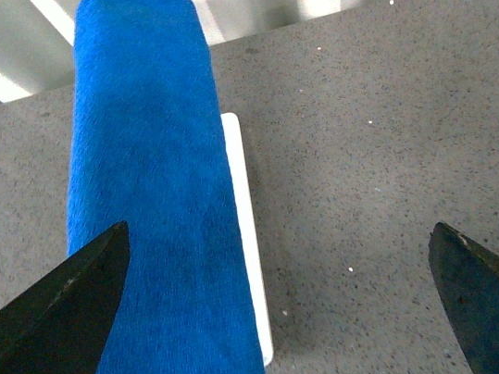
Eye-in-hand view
1. The bright royal-blue fuzzy cloth towel at [150, 168]: how far in front of the fingers, along the direction the hand points? Measure in cm.
12.0 centimeters
2. Side offset from my fingertips to the bright royal-blue fuzzy cloth towel at [150, 168]? Measure in cm.
left 6.6 centimeters
